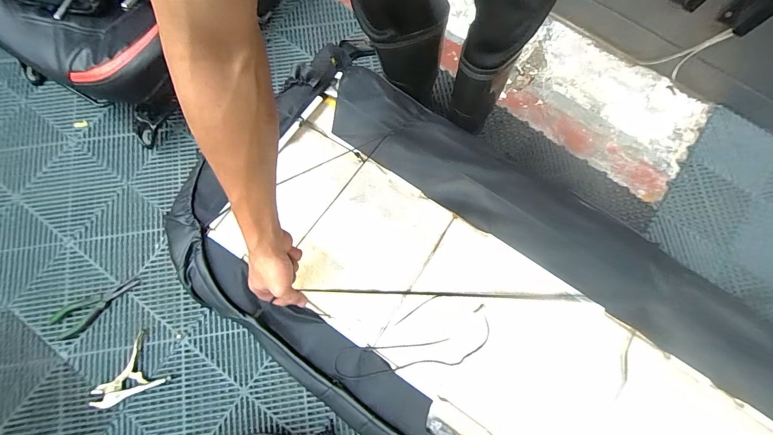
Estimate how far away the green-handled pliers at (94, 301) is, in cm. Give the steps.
Opposite edges: (55, 340), (137, 275)
True size across the line of sight: about 25.1 cm
Apparent size = sqrt((137 - 55)^2 + (340 - 275)^2) = 105 px
Focal length: about 340 px
Depth = focal length * true size / apparent size = 340 * 25.1 / 105 = 81.3 cm
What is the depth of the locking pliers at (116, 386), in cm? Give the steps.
Opposite edges: (143, 331), (89, 406)
True size across the line of sight: about 21.4 cm
Apparent size = sqrt((143 - 89)^2 + (406 - 331)^2) = 92 px
Depth = focal length * true size / apparent size = 340 * 21.4 / 92 = 79.1 cm
